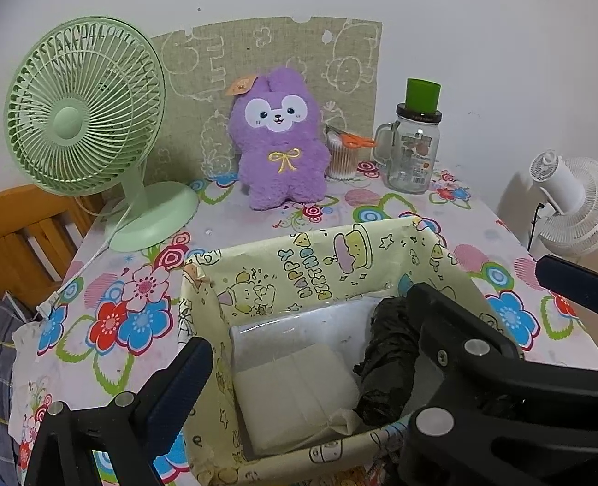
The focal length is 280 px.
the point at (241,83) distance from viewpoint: 39.2 centimetres
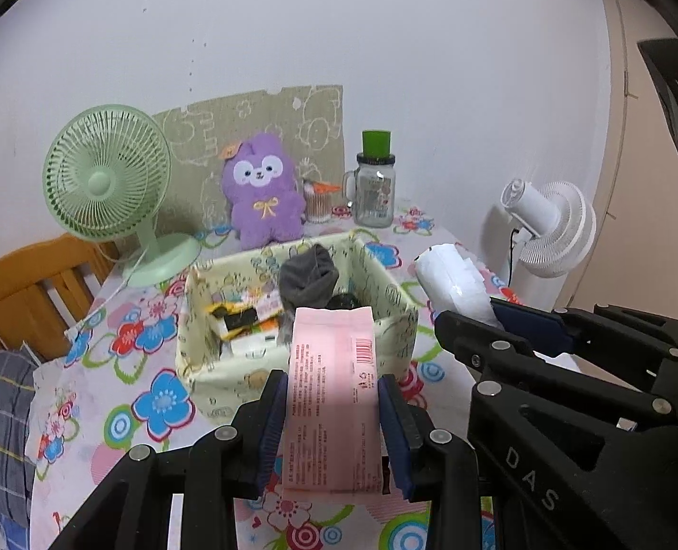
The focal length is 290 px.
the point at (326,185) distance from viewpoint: 55.1 centimetres
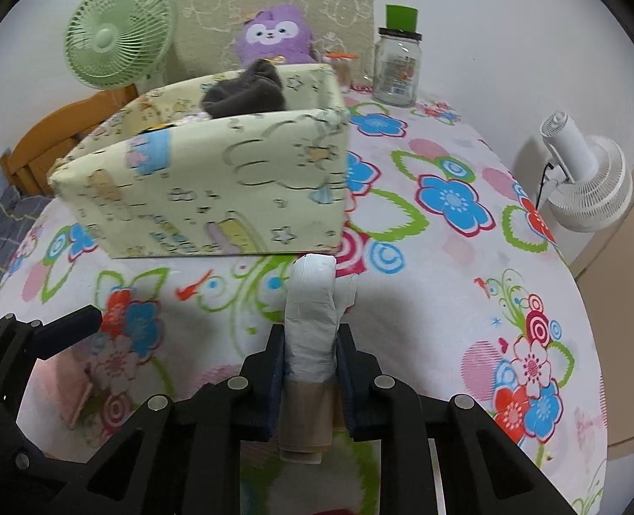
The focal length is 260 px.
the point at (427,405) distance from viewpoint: 6.8 centimetres
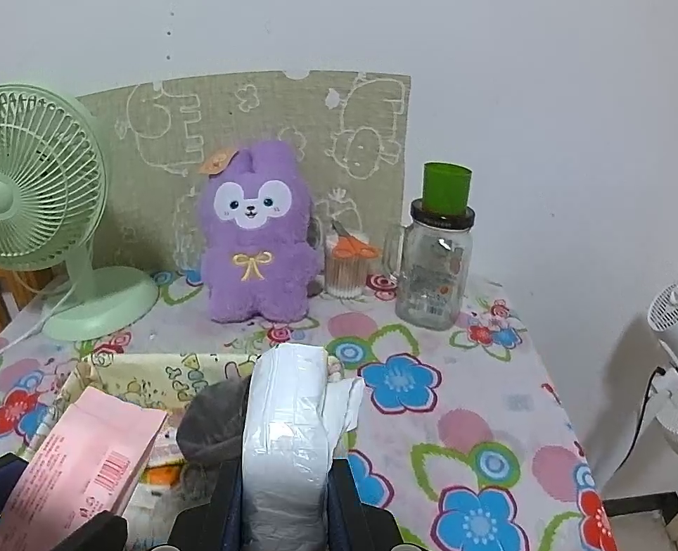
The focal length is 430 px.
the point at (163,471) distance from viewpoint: 24.9 centimetres
